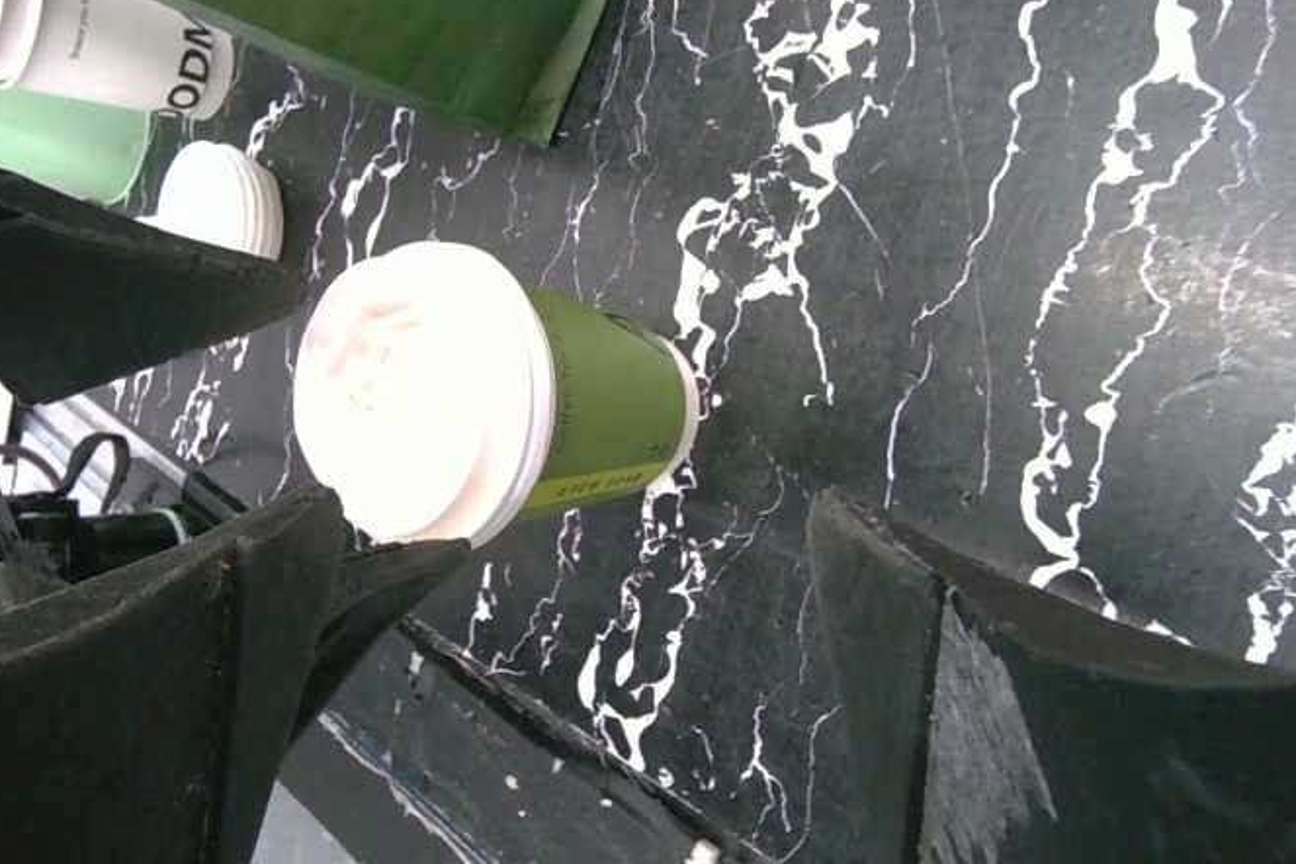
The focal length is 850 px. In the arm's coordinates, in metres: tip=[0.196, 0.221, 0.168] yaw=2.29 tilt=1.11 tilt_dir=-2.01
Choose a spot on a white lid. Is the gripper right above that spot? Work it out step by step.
White lid: at (425, 380)
Where the gripper would land: (884, 489)
Gap right in the picture ≈ -0.082 m
Gap up in the picture ≈ 0.031 m
Picture right, in the arm's axes = (cos(yaw), sin(yaw)) = (cos(2.29), sin(2.29)) = (-0.659, 0.752)
Picture up, in the arm's axes = (-sin(yaw), cos(yaw)) = (-0.752, -0.659)
Move = gap right · picture right + gap up · picture up = -0.082 · (-0.659, 0.752) + 0.031 · (-0.752, -0.659) = (0.031, -0.082) m
New position = tip + move = (0.196, 0.221) + (0.031, -0.082) = (0.227, 0.139) m
Distance to move = √(0.031² + (-0.082)²) = 0.088 m
Lined up (within 0.02 m)? 0.088 ≥ 0.02, so no
